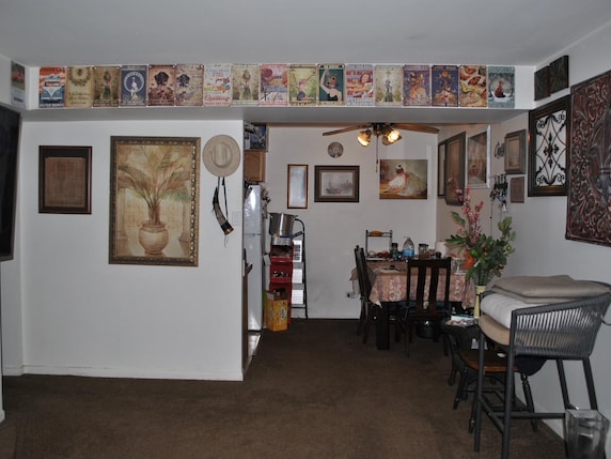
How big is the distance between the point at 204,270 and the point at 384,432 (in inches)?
72.8

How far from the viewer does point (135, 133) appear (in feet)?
13.9

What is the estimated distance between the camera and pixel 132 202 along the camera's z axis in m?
4.25

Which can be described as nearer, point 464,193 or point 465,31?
point 465,31

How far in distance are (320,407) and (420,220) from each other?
352 cm

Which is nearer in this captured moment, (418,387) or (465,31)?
(465,31)

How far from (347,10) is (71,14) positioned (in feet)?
4.55

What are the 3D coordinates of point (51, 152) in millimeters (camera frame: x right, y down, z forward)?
(-2051, -622, 4268)

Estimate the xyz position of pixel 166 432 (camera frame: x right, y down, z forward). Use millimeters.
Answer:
(-867, 1263, 3295)

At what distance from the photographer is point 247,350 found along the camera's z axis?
4.65 m

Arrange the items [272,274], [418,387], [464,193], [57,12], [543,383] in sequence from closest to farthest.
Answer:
[57,12] → [543,383] → [418,387] → [464,193] → [272,274]

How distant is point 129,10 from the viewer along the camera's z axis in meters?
2.60

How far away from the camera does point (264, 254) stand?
252 inches

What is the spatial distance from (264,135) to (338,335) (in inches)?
94.5

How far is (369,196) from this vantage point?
673 cm

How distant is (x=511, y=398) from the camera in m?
2.64

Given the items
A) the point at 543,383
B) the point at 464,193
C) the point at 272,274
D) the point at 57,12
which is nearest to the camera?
the point at 57,12

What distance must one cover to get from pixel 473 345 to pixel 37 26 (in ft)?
12.9

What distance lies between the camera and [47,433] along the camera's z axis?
10.7 feet

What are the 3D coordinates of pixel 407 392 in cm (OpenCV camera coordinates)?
(78, 124, 407)

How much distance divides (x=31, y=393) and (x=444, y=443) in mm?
2959

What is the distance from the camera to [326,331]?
6027 mm

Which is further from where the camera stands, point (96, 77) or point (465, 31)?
point (96, 77)
